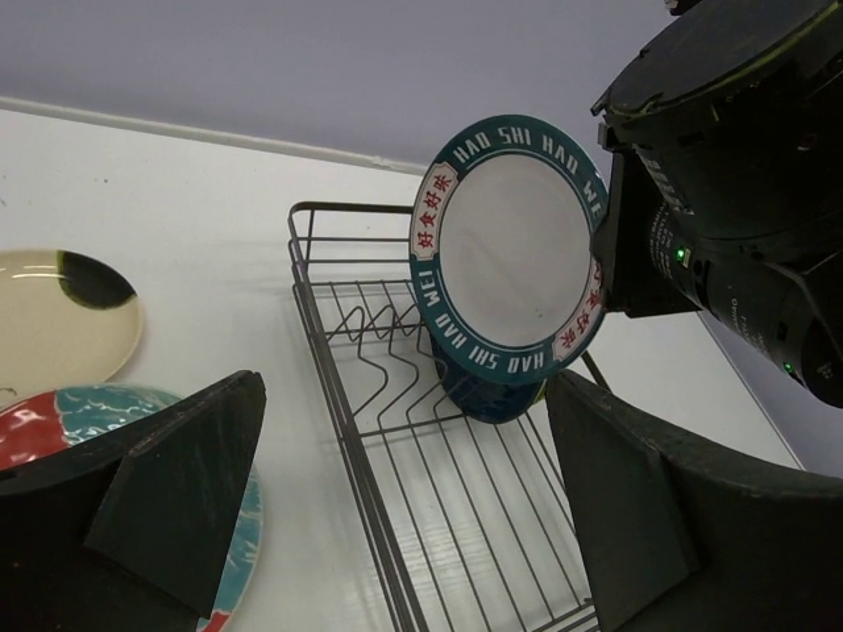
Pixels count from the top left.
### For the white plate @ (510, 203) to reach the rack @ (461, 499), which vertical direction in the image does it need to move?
Down.

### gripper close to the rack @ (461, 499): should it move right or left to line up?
Right.

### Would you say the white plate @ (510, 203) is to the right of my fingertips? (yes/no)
Yes.

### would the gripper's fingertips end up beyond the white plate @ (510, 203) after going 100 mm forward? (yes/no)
No.

